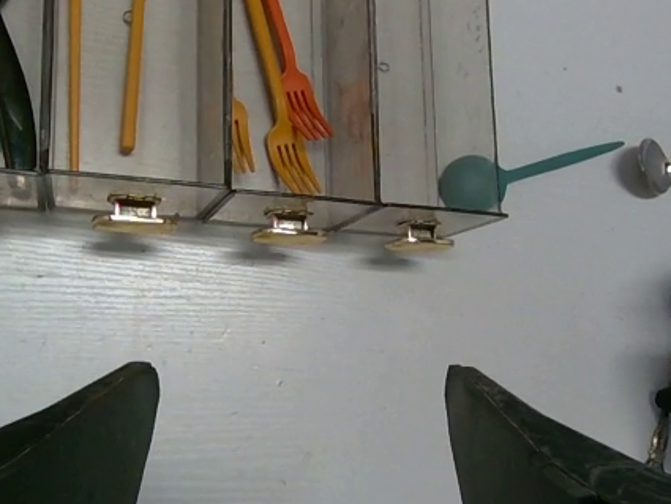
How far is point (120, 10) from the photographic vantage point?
13.70 inches

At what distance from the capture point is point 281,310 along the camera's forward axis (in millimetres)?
356

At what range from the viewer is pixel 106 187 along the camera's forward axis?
27.6 cm

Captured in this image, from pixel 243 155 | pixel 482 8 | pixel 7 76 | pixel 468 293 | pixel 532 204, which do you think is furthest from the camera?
pixel 532 204

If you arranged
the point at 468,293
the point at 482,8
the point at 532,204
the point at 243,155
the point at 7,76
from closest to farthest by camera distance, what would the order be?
the point at 7,76 < the point at 243,155 < the point at 482,8 < the point at 468,293 < the point at 532,204

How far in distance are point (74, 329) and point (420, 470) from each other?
0.22m

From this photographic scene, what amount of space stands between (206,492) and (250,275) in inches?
4.76

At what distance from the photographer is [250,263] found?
0.35m

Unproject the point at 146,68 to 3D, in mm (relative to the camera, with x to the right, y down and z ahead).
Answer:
(-104, -100, 348)

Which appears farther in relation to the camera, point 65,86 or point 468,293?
point 468,293

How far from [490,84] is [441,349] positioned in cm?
16.3

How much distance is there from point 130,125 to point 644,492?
1.033 ft

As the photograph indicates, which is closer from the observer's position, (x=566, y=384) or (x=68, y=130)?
(x=68, y=130)

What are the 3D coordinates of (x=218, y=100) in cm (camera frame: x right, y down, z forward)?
(-6.0, -7.7, 32.6)

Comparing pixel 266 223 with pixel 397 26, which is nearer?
pixel 266 223

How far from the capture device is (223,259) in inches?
13.69

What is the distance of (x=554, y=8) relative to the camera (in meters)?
0.49

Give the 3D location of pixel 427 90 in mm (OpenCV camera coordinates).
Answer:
(61, -106, 425)

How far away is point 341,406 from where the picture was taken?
0.36 meters

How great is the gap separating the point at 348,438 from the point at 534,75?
11.66 inches

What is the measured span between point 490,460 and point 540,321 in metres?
0.34

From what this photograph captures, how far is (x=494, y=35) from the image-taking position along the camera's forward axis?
1.505 feet

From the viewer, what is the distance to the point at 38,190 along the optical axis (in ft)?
0.91
